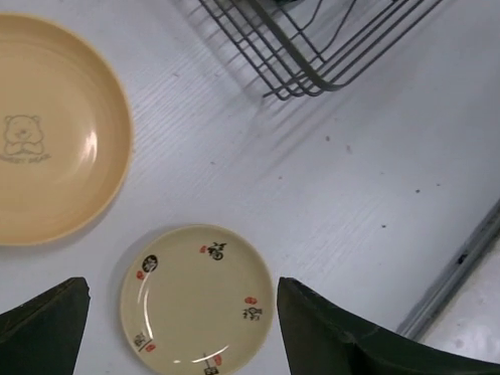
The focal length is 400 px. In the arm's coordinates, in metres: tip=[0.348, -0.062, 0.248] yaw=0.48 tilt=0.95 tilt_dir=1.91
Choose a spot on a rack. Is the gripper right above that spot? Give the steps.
Rack: pixel (323, 56)
Where the gripper would land: (140, 271)
Gap right in the picture ≈ 0.195 m
Gap up in the picture ≈ 0.231 m
Picture right, in the arm's axes = (cos(yaw), sin(yaw)) = (cos(0.48), sin(0.48)) = (0.887, 0.462)
Picture up, in the arm's axes = (-sin(yaw), cos(yaw)) = (-0.462, 0.887)
Move = gap right × picture right + gap up × picture up = 0.195 × (0.887, 0.462) + 0.231 × (-0.462, 0.887) = (0.066, 0.295) m
Target = tip + move = (0.348, -0.062) + (0.066, 0.295) = (0.414, 0.233) m
Length of the move = √(0.066² + 0.295²) = 0.302 m
Lined up (within 0.02 m)? 0.302 ≥ 0.02, so no
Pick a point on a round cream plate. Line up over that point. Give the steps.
Round cream plate: pixel (197, 298)
Where the gripper would land: (140, 271)
Gap right in the picture ≈ 0.056 m
Gap up in the picture ≈ -0.027 m
Picture right, in the arm's axes = (cos(yaw), sin(yaw)) = (cos(0.48), sin(0.48)) = (0.887, 0.462)
Picture up, in the arm's axes = (-sin(yaw), cos(yaw)) = (-0.462, 0.887)
Move = gap right × picture right + gap up × picture up = 0.056 × (0.887, 0.462) + (-0.027) × (-0.462, 0.887) = (0.062, 0.002) m
Target = tip + move = (0.348, -0.062) + (0.062, 0.002) = (0.410, -0.060) m
Length of the move = √(0.062² + 0.002²) = 0.062 m
Lined up already (within 0.02 m)? 0.062 ≥ 0.02, so no
